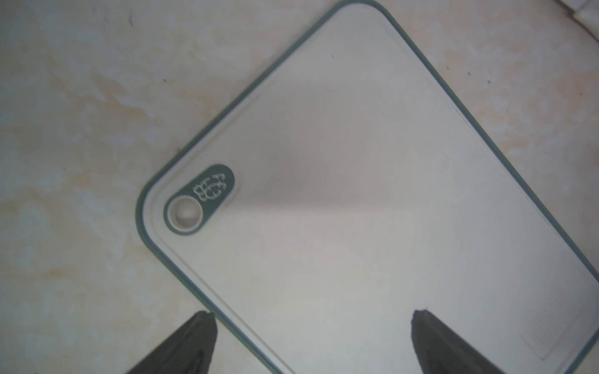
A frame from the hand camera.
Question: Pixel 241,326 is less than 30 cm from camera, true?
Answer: yes

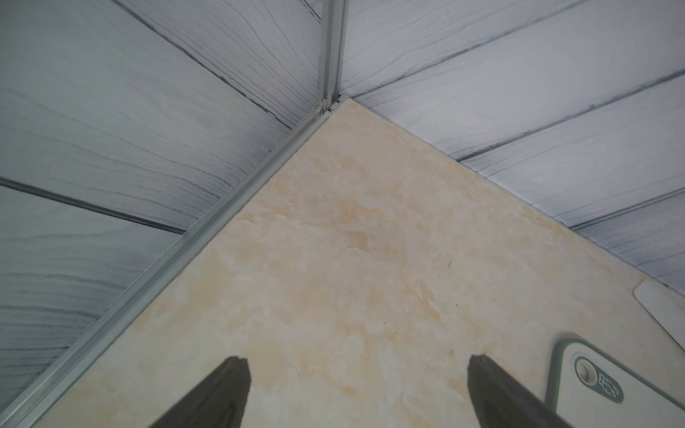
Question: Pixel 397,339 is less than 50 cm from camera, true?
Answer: yes

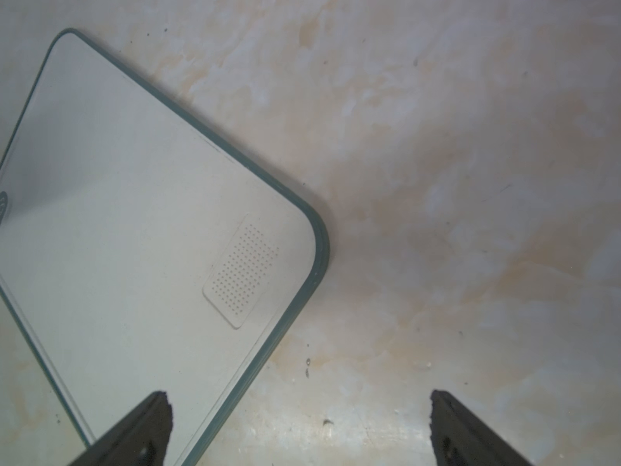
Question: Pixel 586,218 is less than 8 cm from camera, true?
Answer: no

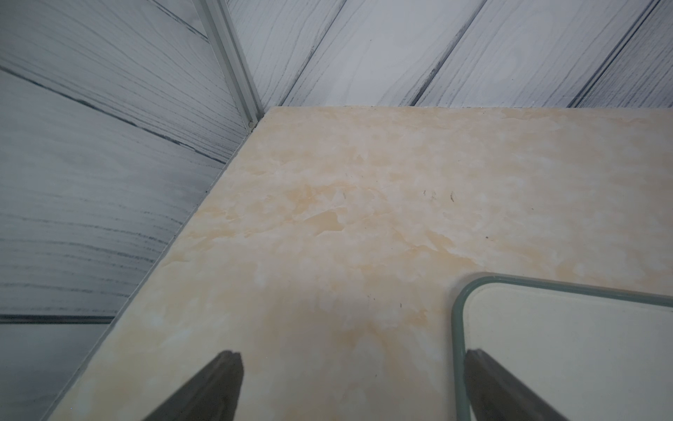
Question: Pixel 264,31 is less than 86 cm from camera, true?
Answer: yes

